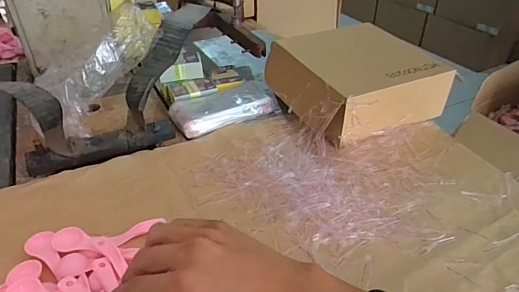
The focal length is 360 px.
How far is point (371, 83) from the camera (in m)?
0.67
